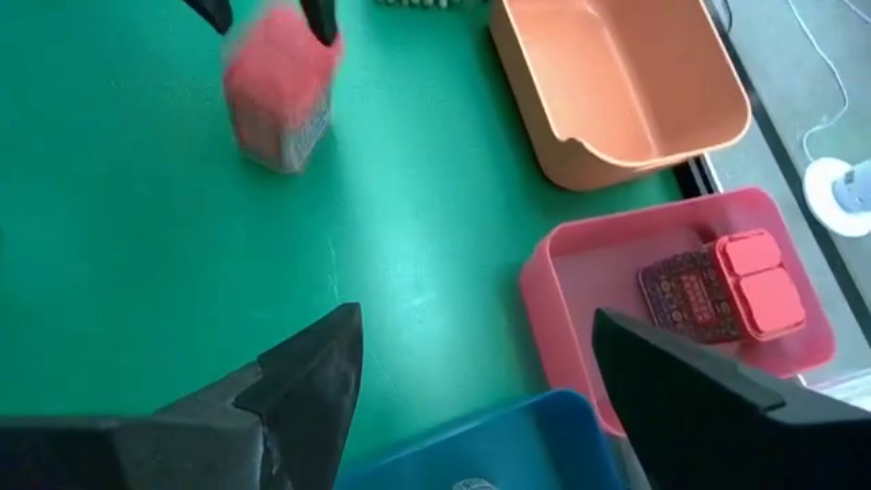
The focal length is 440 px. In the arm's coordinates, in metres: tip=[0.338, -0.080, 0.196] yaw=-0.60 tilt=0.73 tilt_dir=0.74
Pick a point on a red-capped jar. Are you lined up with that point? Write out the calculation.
Red-capped jar: at (279, 101)
Spot straight below the gripper: (396, 373)
Error right in the picture ≈ -0.078 m
Error up in the picture ≈ 0.133 m
Picture right, in the arm's axes = (cos(yaw), sin(yaw)) = (cos(-0.60), sin(-0.60)) = (0.825, -0.565)
Picture up, in the arm's axes = (-sin(yaw), cos(yaw)) = (0.565, 0.825)
Move = error right × picture right + error up × picture up = -0.078 × (0.825, -0.565) + 0.133 × (0.565, 0.825) = (0.011, 0.154) m
Goal = tip + move = (0.338, -0.080) + (0.011, 0.154) = (0.349, 0.074) m
Length of the move = √(0.011² + 0.154²) = 0.154 m
Lined up (within 0.02 m)? 0.154 ≥ 0.02, so no
